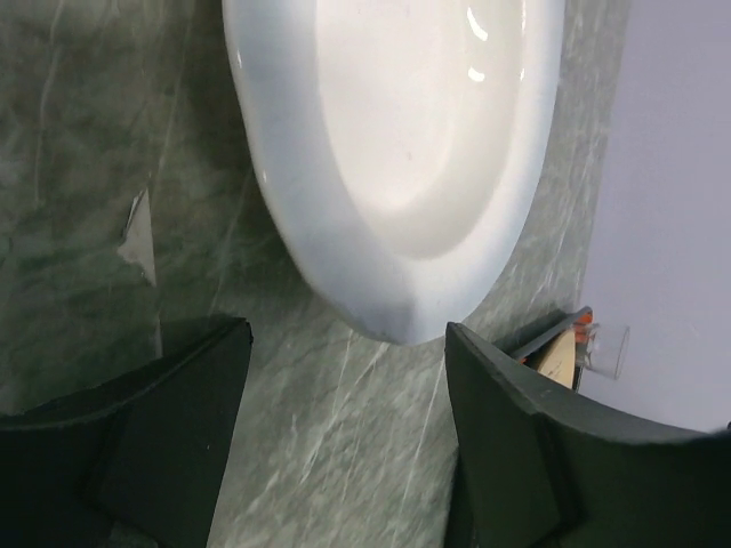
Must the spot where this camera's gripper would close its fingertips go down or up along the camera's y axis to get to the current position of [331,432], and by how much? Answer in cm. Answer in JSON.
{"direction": "down", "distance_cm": 5.4}

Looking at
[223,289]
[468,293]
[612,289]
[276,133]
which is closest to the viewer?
[276,133]

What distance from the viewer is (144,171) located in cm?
11.7

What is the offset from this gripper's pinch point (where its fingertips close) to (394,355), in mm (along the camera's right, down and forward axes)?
(22, 25, 91)

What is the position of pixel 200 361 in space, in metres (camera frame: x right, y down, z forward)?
(-0.039, 0.020, 0.106)

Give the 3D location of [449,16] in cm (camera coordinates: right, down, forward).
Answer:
(3.8, -11.6, 19.7)

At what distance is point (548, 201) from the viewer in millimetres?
413

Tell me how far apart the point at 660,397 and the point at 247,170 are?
0.706 metres

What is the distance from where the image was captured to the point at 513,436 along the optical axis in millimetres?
80

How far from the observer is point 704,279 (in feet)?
1.879

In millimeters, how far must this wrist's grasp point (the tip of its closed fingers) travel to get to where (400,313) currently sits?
21

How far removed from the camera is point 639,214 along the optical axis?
0.600 meters

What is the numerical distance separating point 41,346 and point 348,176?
0.112m

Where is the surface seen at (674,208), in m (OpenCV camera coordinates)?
(0.404, -0.089, 0.576)

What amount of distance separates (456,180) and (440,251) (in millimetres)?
49

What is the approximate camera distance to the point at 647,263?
0.607 meters

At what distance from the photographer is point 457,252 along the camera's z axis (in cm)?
19.8

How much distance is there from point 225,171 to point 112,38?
4.4 centimetres

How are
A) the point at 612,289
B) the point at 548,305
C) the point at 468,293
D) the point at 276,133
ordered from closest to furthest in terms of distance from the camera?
the point at 276,133 → the point at 468,293 → the point at 548,305 → the point at 612,289

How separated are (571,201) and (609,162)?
0.610 ft

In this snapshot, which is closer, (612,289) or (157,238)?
(157,238)

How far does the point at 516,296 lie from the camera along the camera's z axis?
1.274ft

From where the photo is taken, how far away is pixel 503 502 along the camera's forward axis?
8.6 centimetres

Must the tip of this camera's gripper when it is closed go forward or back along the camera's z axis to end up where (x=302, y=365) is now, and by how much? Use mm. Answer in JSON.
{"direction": "forward", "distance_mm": 33}

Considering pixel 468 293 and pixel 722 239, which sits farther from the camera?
pixel 722 239
